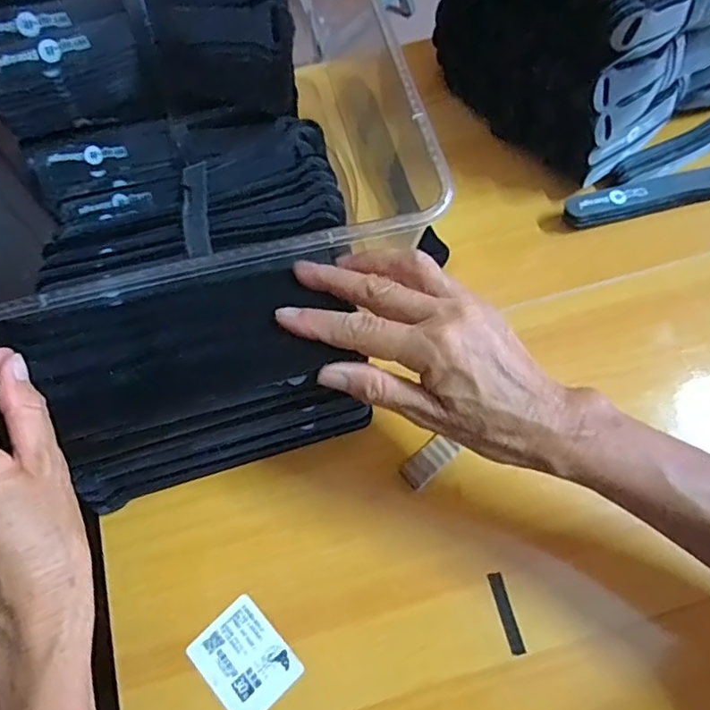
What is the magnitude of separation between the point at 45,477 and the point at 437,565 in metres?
0.24

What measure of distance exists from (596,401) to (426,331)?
98mm

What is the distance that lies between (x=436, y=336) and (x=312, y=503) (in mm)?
169

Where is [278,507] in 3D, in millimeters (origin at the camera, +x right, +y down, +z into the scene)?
(-52, 103, 397)

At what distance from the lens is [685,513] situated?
0.961 feet

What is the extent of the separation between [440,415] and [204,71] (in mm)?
288

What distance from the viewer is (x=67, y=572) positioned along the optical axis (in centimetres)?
25.7

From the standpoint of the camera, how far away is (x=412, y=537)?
1.281 feet

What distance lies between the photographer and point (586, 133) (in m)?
0.44

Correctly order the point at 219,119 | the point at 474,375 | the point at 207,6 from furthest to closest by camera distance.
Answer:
the point at 219,119
the point at 207,6
the point at 474,375

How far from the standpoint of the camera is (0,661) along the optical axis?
0.816 feet

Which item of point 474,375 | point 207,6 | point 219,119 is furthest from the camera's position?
point 219,119

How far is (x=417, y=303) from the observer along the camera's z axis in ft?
1.00

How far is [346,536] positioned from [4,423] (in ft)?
0.71

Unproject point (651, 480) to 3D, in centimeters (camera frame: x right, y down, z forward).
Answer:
(14.3, 6.0, 29.1)

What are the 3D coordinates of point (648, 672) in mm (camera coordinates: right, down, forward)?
(174, 189, 360)

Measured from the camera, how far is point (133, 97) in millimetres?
409

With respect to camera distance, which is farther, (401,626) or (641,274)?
(641,274)

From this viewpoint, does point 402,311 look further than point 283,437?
No

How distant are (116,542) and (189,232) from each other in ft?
0.71

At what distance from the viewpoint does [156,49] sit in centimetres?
37.7

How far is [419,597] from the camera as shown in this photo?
0.38 metres

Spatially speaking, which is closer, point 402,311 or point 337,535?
point 402,311
